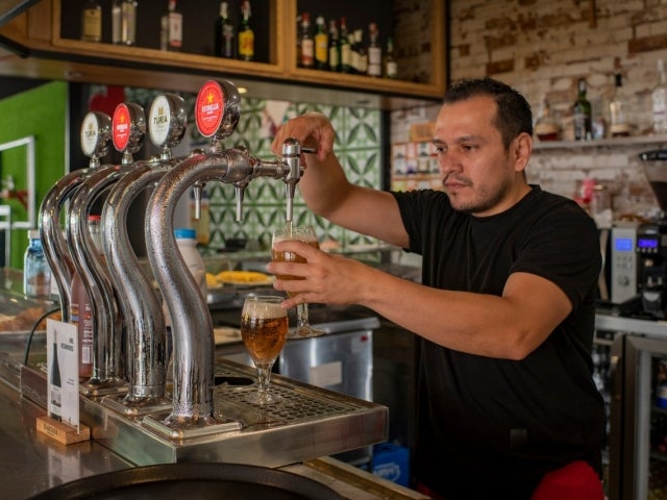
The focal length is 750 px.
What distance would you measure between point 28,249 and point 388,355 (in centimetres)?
231

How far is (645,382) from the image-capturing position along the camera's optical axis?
11.1ft

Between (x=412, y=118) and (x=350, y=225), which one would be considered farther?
(x=412, y=118)

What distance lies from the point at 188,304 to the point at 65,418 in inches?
15.4

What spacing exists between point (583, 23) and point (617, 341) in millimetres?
2167

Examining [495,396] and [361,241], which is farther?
[361,241]

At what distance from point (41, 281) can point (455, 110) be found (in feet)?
4.25

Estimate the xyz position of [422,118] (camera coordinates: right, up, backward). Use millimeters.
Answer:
(653, 967, -5528)

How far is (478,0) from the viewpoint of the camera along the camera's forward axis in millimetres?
5236

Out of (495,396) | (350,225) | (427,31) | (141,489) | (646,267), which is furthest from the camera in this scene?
(427,31)

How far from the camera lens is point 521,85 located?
4949 mm

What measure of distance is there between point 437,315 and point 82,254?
2.23ft

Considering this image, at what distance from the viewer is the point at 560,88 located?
473 cm

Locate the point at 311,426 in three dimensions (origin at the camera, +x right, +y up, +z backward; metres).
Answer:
(-0.04, -0.29, -1.23)

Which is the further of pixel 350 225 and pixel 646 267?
pixel 646 267

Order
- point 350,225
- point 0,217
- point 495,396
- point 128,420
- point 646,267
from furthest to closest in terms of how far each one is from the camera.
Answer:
point 0,217 > point 646,267 > point 350,225 > point 495,396 > point 128,420

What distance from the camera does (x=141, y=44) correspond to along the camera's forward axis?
4.23 metres

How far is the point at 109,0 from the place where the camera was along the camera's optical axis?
4.08 metres

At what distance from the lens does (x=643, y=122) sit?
169 inches

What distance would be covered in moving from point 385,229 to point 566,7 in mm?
3125

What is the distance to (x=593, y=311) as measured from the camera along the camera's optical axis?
1.84 metres

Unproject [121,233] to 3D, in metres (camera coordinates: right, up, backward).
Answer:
(-0.36, 0.03, -1.26)

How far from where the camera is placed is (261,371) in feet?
4.62
